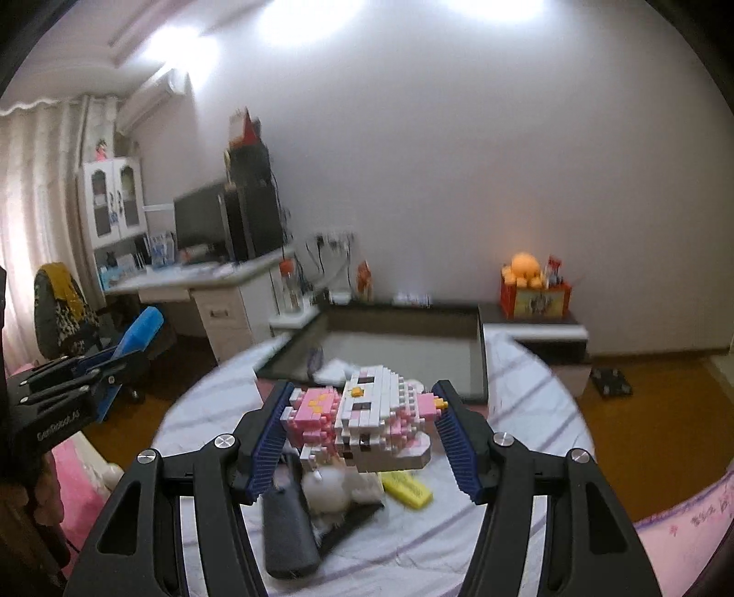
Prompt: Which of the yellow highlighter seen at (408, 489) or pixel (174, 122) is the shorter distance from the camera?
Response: the yellow highlighter seen at (408, 489)

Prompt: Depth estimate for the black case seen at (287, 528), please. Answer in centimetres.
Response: 17.2 centimetres

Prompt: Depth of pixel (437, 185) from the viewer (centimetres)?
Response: 121.0 centimetres

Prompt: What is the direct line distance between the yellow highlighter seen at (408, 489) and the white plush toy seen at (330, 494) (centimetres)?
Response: 6.9 centimetres

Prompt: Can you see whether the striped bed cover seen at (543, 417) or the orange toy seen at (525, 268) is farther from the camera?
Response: the orange toy

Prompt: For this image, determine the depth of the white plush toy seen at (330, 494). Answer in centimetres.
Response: 19.8 centimetres

